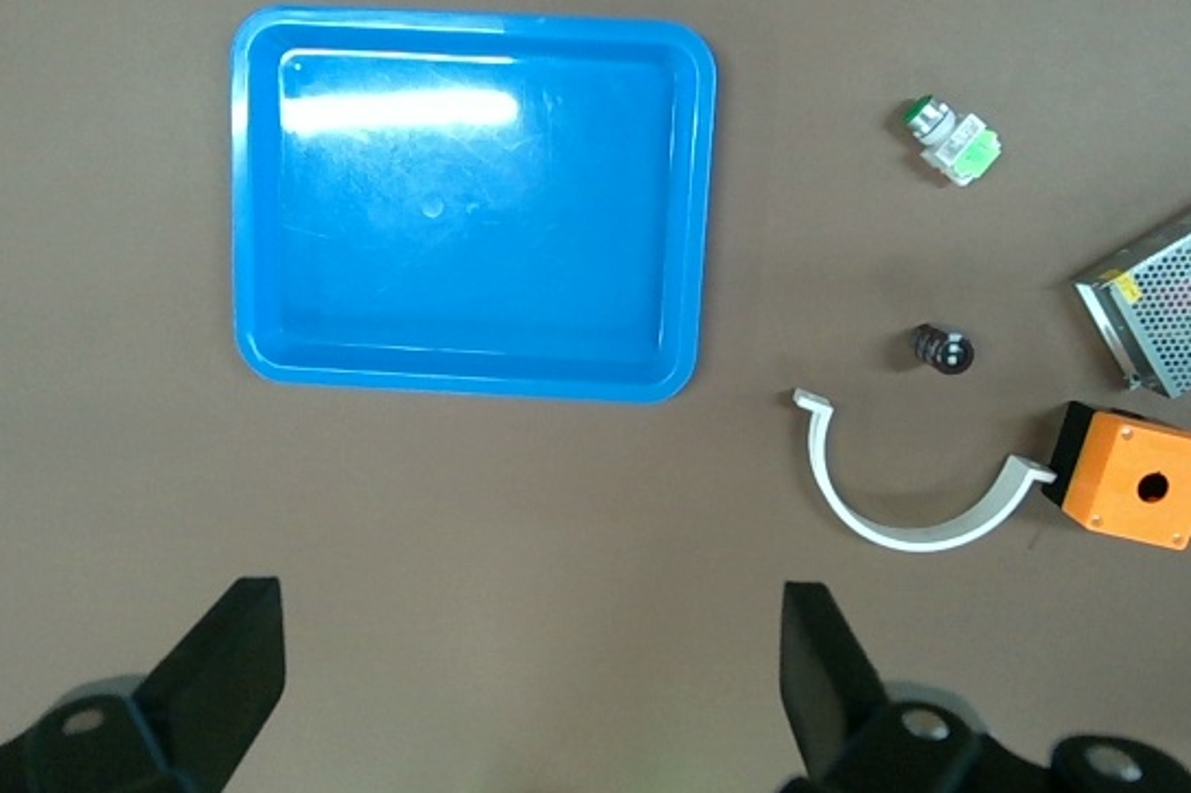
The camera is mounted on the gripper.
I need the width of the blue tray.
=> 332 millimetres
